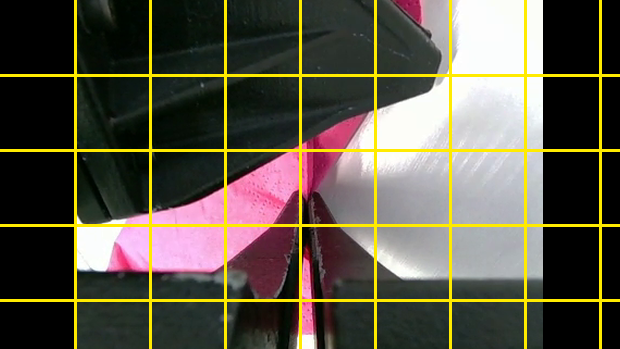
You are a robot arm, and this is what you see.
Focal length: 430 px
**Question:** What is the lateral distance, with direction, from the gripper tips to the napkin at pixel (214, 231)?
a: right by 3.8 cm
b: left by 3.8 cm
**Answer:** b

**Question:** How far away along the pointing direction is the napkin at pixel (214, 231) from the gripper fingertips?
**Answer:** 0.7 cm.

